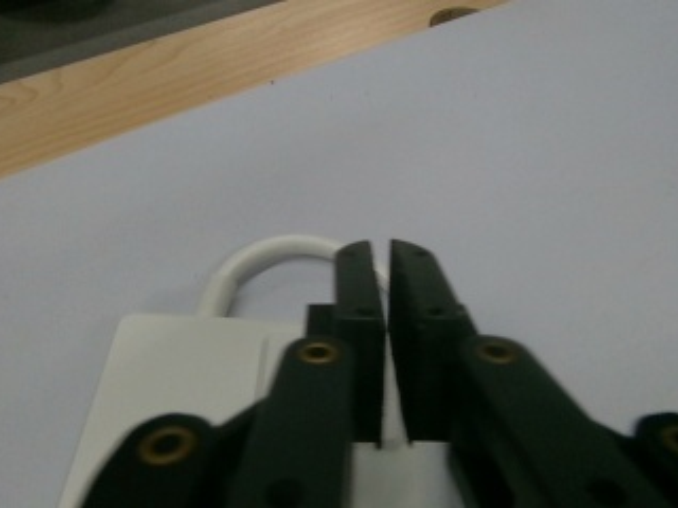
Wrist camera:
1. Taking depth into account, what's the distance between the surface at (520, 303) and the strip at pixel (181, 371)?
That's roughly 117 millimeters.
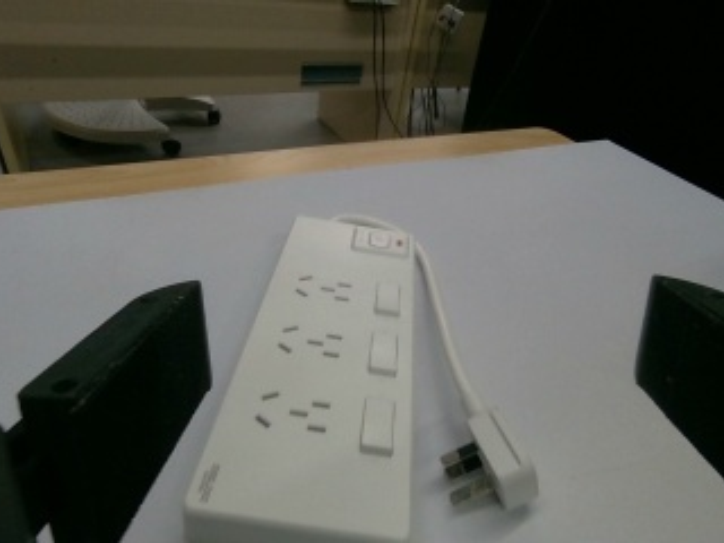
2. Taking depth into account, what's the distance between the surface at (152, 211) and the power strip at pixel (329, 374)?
That's roughly 218 millimeters.
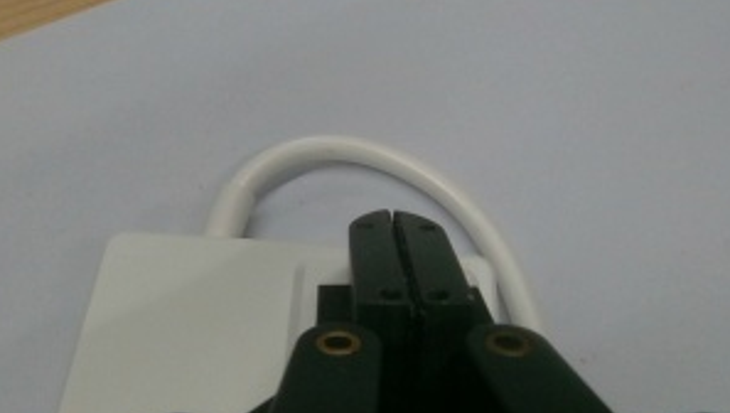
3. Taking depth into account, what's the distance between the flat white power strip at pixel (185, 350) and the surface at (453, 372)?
That's roughly 55 millimeters.
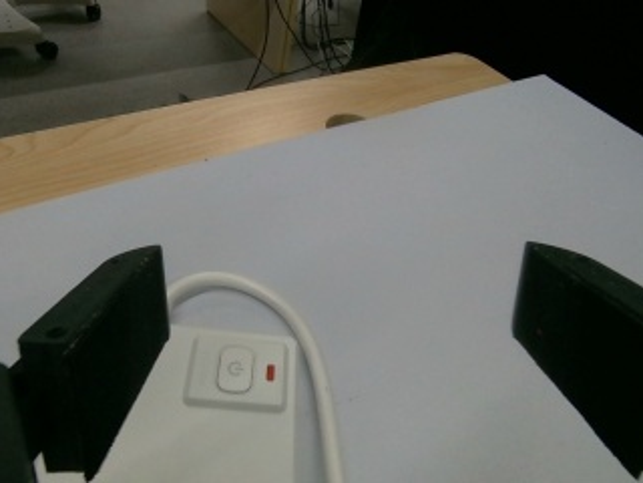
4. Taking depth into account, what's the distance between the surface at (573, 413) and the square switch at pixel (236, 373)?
That's roughly 166 millimeters.
